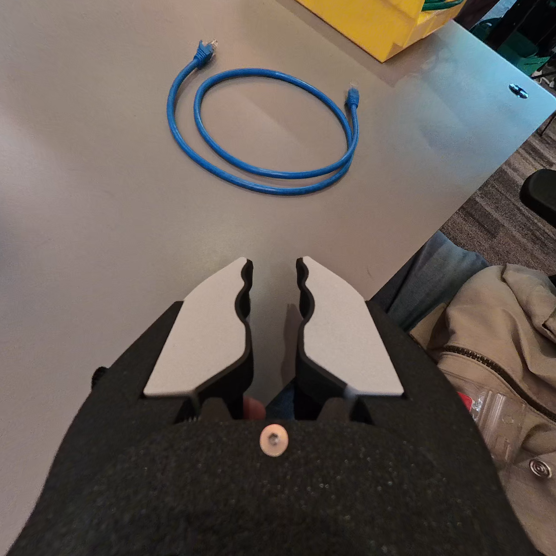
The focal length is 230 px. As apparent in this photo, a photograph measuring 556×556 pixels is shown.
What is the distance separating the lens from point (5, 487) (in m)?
0.109

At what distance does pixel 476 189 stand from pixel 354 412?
1.048 ft

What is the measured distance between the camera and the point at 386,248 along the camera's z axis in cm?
20.9

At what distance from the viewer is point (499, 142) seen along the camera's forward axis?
1.032ft

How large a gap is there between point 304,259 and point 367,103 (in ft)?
0.909

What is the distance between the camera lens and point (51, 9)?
0.761ft

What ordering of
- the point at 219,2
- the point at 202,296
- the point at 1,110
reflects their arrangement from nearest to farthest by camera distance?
1. the point at 202,296
2. the point at 1,110
3. the point at 219,2

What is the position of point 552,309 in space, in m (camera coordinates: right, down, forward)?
(0.292, 0.034, 0.248)

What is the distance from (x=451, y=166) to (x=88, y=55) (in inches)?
15.47

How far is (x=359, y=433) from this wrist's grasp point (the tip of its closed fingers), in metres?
0.104

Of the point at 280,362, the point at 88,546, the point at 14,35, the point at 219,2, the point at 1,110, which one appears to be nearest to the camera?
the point at 88,546

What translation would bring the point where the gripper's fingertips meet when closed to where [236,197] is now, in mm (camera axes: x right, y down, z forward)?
(-33, -58, 53)

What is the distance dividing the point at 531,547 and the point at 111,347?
0.173m

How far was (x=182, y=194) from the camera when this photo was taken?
186 mm

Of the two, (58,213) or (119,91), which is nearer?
(58,213)

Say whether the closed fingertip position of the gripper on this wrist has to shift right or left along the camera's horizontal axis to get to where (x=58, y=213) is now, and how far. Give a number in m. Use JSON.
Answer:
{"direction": "left", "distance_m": 0.149}

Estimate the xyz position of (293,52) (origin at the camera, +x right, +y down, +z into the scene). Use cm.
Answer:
(2.0, -28.4, 29.3)

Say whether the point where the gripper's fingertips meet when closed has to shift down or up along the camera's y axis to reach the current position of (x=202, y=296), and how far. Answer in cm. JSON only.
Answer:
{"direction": "down", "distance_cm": 1.8}

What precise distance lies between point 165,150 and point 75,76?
0.111 metres

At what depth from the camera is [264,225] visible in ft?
0.627

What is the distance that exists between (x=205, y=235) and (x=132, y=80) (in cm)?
18.0

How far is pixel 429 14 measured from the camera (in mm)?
303

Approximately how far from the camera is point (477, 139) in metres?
0.306

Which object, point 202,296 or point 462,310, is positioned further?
point 462,310

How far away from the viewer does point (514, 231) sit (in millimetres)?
1310

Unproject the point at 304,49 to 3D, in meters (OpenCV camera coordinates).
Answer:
(0.034, -0.295, 0.301)
